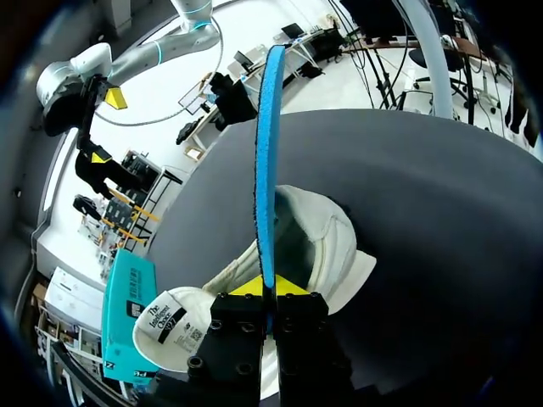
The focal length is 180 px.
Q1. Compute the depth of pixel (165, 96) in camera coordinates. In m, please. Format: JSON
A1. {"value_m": 2.11}

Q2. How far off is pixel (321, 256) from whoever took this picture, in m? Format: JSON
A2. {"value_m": 0.10}

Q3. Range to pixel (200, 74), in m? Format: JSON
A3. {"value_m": 2.26}

